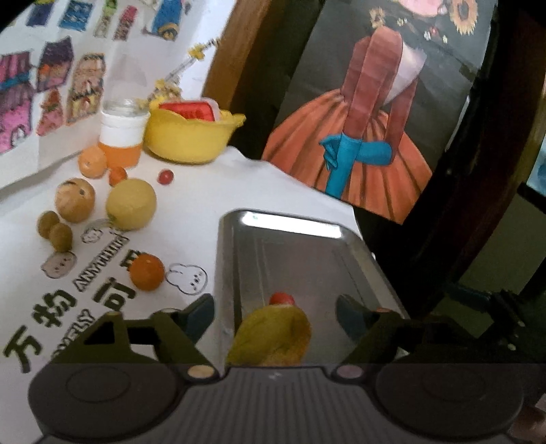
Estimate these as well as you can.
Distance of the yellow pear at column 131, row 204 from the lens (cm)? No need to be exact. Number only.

23

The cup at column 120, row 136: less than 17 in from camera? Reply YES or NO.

YES

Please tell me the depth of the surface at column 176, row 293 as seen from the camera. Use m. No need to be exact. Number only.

0.21

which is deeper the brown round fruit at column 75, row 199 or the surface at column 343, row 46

surface at column 343, row 46

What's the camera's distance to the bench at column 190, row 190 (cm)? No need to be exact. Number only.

37

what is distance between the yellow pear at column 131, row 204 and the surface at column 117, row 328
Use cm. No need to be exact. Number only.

19

